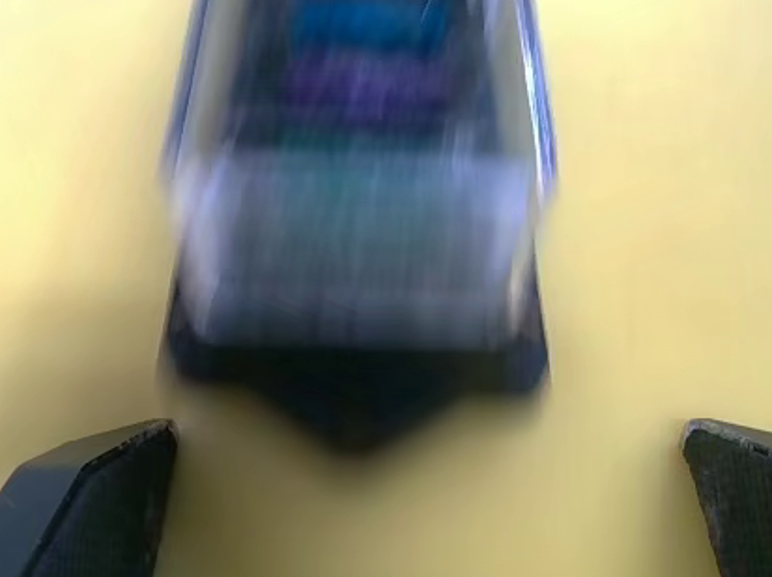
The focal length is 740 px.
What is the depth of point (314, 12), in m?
0.094
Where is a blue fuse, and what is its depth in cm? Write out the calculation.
Pixel: (346, 14)
Opposite edges: (292, 15), (449, 22)
Apparent size = √((449 - 292)² + (22 - 15)²) = 157 px
True size ≈ 2.0 cm
Distance = focal length × true size / apparent size = 740 × 2.0 / 157 = 9.4 cm
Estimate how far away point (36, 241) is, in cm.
11.7
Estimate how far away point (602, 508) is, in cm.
9.8
